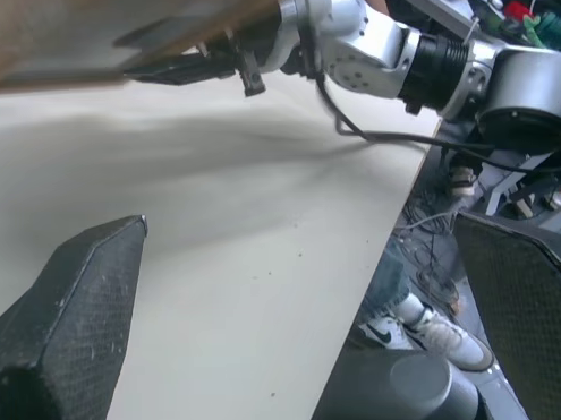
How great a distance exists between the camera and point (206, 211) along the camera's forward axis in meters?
0.321

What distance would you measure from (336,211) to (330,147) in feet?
0.249

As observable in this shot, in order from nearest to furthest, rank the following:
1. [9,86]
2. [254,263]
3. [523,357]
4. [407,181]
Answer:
[523,357], [9,86], [254,263], [407,181]

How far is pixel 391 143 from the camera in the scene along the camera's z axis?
0.476 meters

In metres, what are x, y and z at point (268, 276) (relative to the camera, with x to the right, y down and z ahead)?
(-0.009, 0.046, 0.312)

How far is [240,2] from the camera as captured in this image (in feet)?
0.662

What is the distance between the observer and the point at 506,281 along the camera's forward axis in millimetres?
85

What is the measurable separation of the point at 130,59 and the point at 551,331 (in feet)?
0.785

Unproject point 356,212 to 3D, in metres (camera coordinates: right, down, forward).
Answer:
(0.066, 0.002, 0.396)

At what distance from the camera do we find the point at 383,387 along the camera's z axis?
0.503 m

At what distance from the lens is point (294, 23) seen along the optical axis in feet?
0.907

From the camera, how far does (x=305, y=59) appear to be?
323 mm

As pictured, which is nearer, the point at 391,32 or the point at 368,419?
the point at 391,32

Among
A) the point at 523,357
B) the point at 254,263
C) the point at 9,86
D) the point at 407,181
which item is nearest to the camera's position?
the point at 523,357

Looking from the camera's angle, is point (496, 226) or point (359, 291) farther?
point (359, 291)

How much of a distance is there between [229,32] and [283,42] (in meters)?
0.039

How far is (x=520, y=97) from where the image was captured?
349mm

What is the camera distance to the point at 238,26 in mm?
266

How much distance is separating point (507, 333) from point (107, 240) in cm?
7.4

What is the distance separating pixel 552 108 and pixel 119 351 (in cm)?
36.9

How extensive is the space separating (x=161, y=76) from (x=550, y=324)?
261 millimetres

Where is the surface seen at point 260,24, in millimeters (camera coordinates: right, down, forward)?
(-13, -114, 270)

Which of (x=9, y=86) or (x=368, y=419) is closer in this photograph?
(x=9, y=86)
